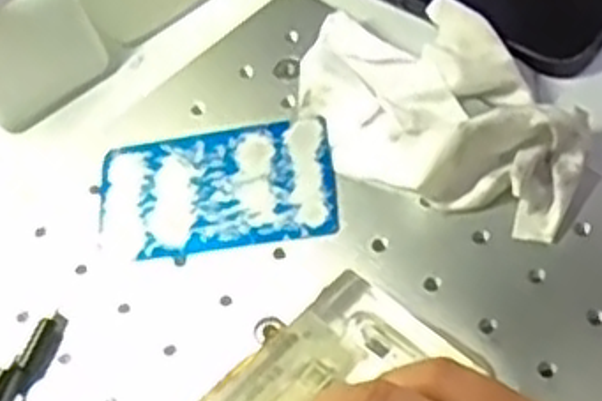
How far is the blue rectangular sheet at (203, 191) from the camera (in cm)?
38.7
